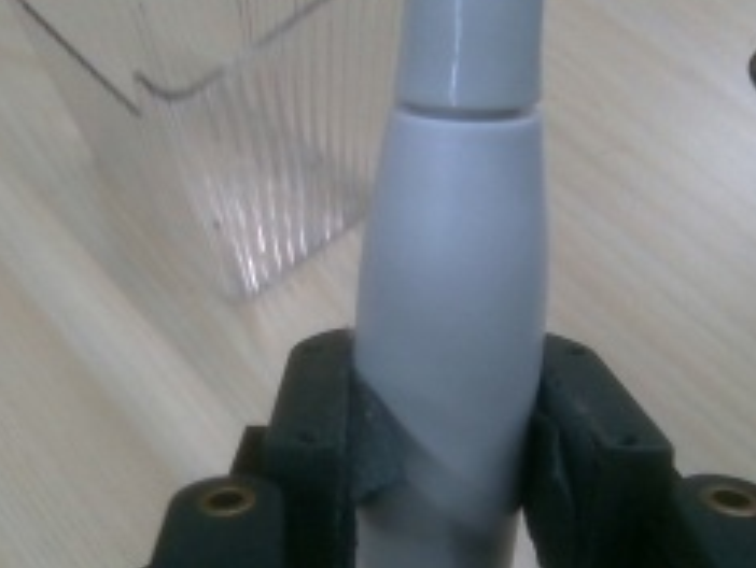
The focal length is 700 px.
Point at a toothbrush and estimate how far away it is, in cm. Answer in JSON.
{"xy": [453, 250], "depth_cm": 7.9}
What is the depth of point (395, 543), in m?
0.094
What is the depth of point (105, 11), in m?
0.251
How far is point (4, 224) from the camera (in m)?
0.272
